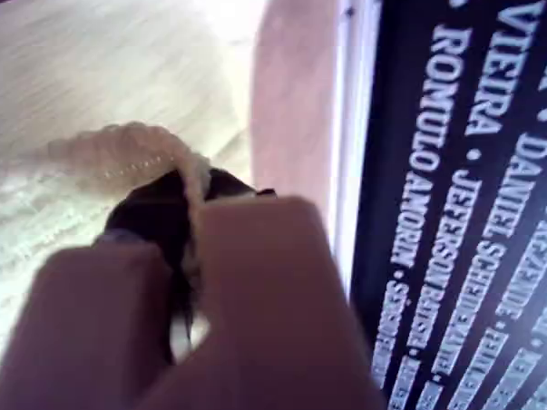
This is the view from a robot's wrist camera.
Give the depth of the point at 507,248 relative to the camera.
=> 19.9 inches
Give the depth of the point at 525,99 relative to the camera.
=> 15.5 inches
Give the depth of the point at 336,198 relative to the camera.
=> 18.0 inches
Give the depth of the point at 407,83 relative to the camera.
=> 16.9 inches
